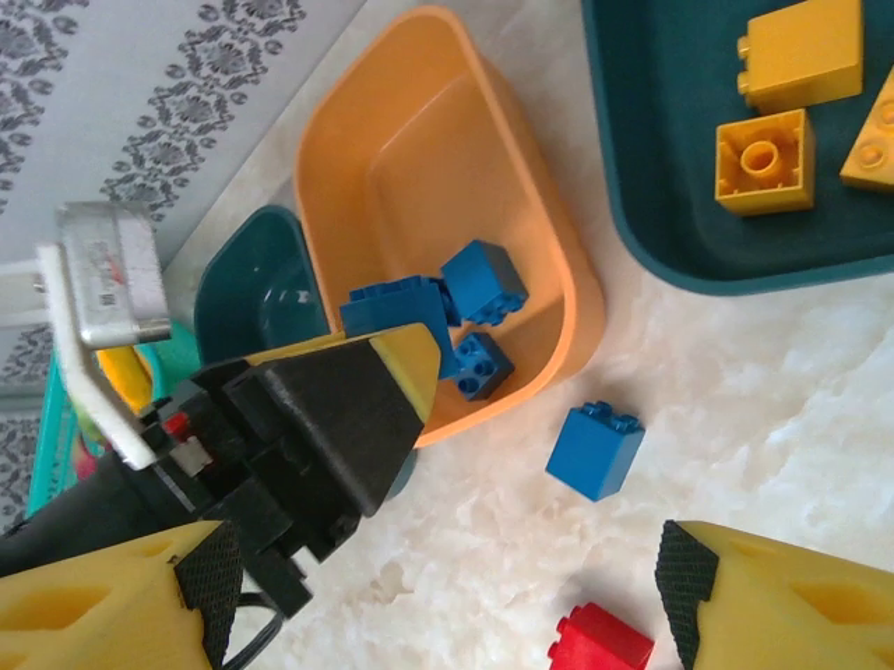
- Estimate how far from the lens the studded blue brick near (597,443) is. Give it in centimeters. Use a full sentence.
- The studded blue brick near (597,443) sits 27.7 cm from the camera.
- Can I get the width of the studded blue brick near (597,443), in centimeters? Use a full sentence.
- The studded blue brick near (597,443) measures 3.8 cm across.
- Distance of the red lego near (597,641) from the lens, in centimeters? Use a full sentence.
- The red lego near (597,641) sits 27.5 cm from the camera.
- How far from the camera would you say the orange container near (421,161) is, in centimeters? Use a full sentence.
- In this image, the depth of the orange container near (421,161) is roughly 39.6 cm.
